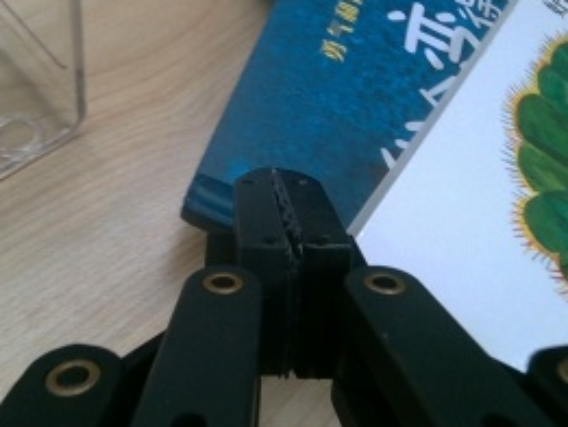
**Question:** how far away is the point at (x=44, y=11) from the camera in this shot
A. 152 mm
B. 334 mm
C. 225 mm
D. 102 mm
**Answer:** A.

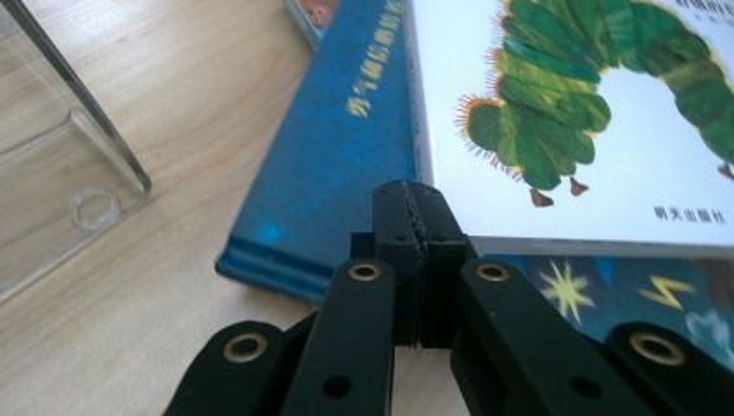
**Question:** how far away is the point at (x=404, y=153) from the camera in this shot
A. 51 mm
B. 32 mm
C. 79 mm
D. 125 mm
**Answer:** D.

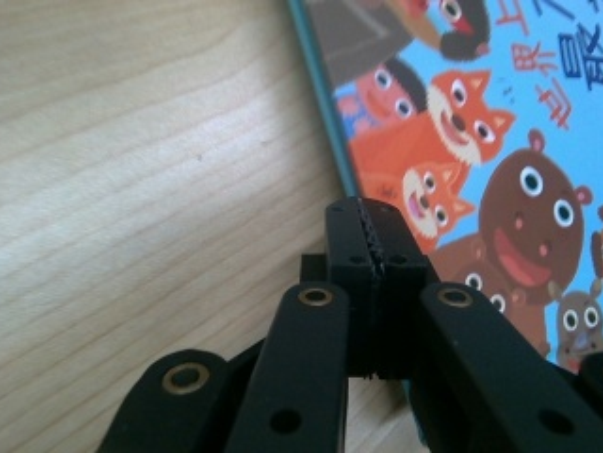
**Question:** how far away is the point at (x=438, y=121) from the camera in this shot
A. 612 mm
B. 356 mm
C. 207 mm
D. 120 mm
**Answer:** D.

